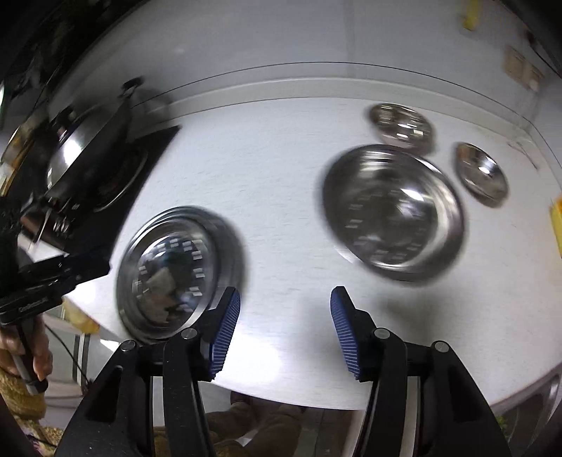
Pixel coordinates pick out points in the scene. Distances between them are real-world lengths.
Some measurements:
Next, the distance between pixel (162, 251) and pixel (377, 116). No need to be exact. Don't use digits. Answer: Forty centimetres.
Pixel (268, 316) further away than pixel (130, 349)? (Y/N) Answer: Y.
I'm trying to figure out if pixel (408, 261) or pixel (377, 116) is closer to the camera. Which? Answer: Pixel (408, 261).
How much distance separates the camera from pixel (131, 310)? No need to be exact. Don't use digits. Answer: Twenty-two centimetres.
Need depth of pixel (162, 251) from the camera. No need to be exact. Don't use digits. Answer: Twenty-seven centimetres.
Give me the range from the camera to pixel (205, 59). No need to be exact. Don't use digits. Answer: Thirty-eight centimetres.
